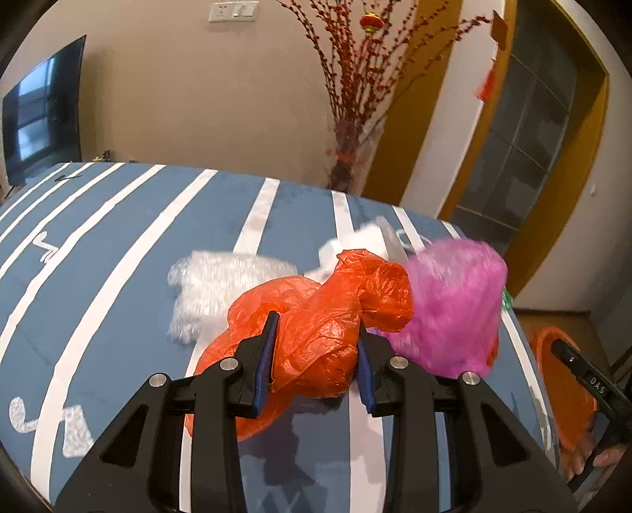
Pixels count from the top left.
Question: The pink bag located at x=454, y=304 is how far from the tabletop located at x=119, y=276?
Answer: 31.9 centimetres

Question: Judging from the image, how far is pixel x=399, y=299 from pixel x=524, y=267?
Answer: 177.5 centimetres

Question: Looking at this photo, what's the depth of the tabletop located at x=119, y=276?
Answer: 19.9 centimetres

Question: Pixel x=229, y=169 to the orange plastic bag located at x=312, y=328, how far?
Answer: 88.2 centimetres

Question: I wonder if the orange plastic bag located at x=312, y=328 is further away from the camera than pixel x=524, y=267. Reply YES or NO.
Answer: NO

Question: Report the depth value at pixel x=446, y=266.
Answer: 17.5 centimetres

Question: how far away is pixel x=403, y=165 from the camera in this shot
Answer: 80.7 centimetres

